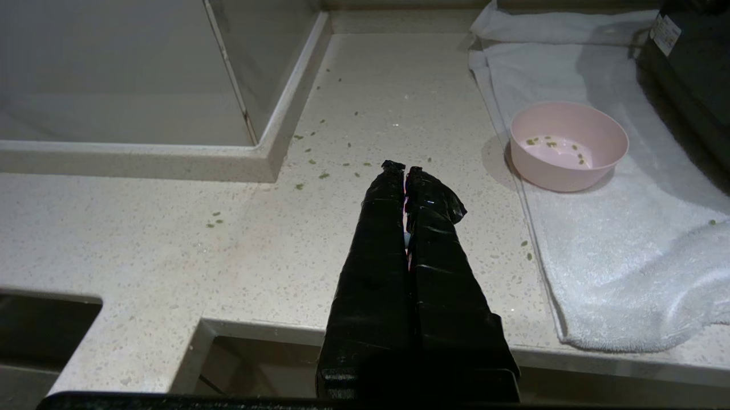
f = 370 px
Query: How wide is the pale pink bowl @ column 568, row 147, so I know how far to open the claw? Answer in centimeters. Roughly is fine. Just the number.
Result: 12
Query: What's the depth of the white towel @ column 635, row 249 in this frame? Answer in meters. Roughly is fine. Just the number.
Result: 0.35
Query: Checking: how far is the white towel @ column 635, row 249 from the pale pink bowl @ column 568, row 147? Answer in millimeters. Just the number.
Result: 151
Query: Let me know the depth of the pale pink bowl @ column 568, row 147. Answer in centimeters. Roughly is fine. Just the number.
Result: 45
